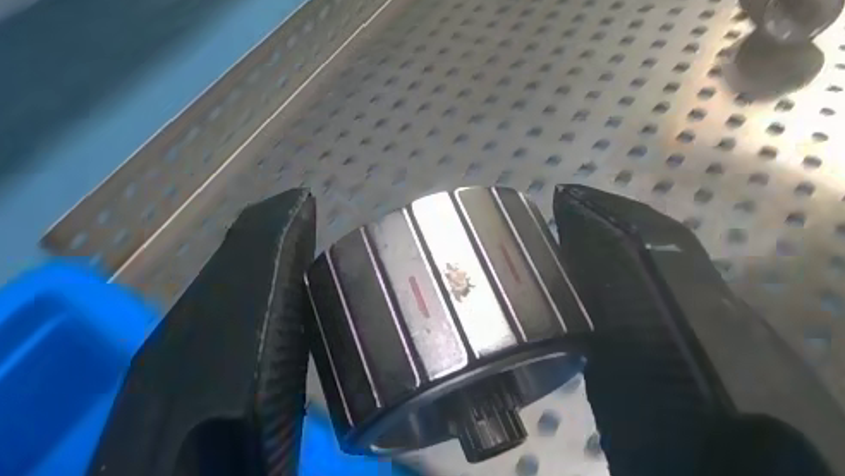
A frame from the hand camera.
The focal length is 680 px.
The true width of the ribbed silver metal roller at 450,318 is 3.5 centimetres.
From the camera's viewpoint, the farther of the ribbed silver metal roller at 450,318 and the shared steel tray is the shared steel tray.
